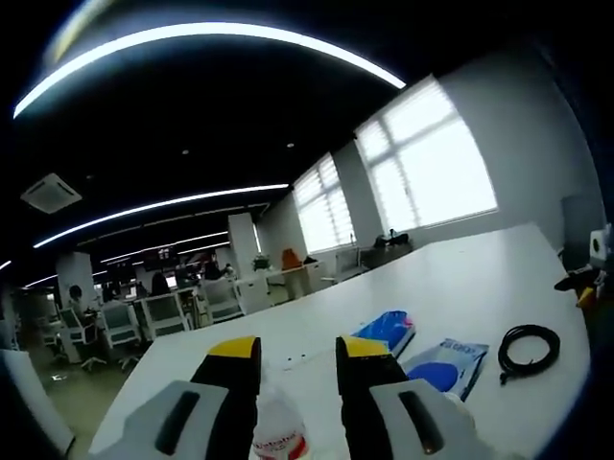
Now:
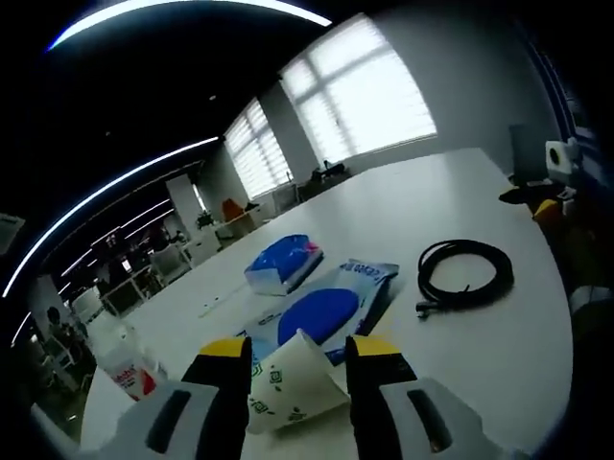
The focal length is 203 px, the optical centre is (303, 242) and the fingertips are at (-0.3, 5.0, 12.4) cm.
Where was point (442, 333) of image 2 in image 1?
[514, 392]
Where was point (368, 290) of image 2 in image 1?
[467, 365]
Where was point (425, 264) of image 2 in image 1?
[504, 343]
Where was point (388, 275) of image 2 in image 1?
[481, 353]
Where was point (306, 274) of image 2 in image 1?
[405, 346]
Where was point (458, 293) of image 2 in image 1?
[525, 365]
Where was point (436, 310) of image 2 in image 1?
[511, 378]
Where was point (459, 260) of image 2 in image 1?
[526, 340]
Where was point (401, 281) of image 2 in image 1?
[488, 357]
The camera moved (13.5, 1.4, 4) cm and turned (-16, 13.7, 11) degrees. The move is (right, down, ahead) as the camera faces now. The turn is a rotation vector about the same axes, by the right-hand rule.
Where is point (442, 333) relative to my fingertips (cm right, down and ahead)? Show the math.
Match in image 1: (514, 392)
Lens distortion: too large to triangulate
Depth ≈ 14.9 cm
Right of the camera ≈ 13.6 cm
Down from the camera ≈ 8.8 cm
Offset = (right, down, depth) - fingertips = (13.6, 8.8, 14.9) - (-0.3, 5.0, 12.4) = (13.9, 3.8, 2.5) cm
Between the fingers? no
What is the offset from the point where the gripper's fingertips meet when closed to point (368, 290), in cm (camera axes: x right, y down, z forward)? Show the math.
Match in image 1: (467, 365)
Lens distortion: too large to triangulate
Depth ≈ 23.4 cm
Right of the camera ≈ 8.0 cm
Down from the camera ≈ 5.9 cm
Offset = (right, down, depth) - fingertips = (8.0, 5.9, 23.4) - (-0.3, 5.0, 12.4) = (8.3, 0.9, 11.0) cm
Between the fingers? no
